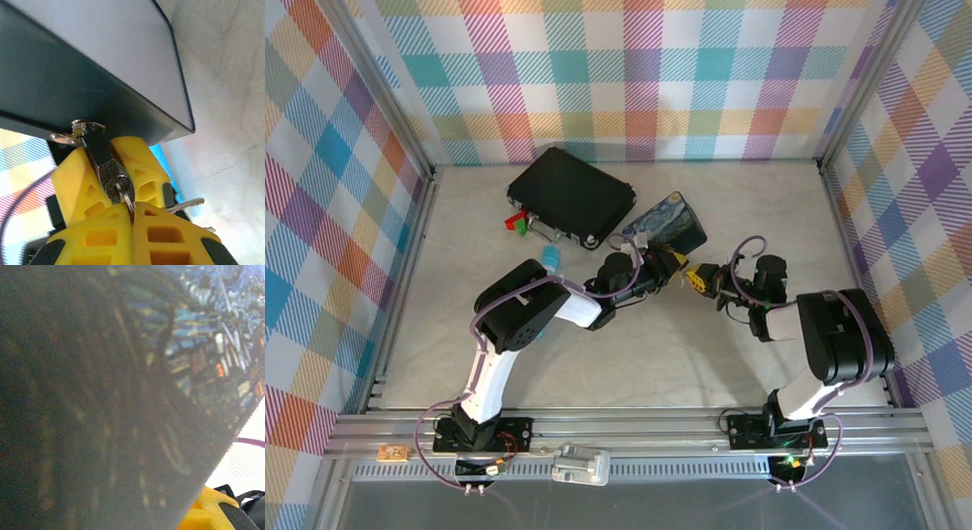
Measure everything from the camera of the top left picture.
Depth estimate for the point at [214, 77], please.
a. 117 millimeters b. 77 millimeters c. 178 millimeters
c
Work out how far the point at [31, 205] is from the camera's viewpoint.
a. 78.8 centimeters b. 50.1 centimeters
a
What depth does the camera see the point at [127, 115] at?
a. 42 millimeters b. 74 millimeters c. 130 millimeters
c
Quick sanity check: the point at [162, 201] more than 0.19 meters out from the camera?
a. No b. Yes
a
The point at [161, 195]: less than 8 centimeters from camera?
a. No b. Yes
a
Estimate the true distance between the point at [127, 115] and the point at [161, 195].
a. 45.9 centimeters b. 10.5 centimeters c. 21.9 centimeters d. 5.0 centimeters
d
